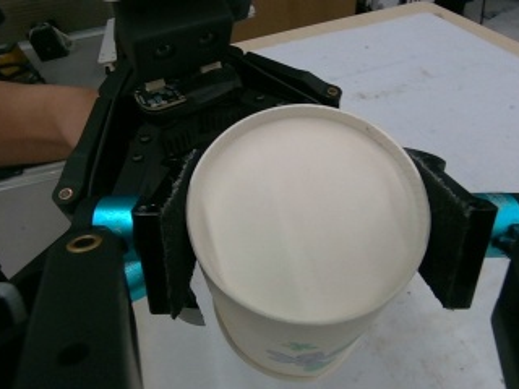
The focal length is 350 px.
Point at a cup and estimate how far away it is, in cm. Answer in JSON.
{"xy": [310, 214], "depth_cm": 8.0}
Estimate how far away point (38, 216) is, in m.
1.225
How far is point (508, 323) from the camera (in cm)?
7.0
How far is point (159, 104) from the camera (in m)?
0.148
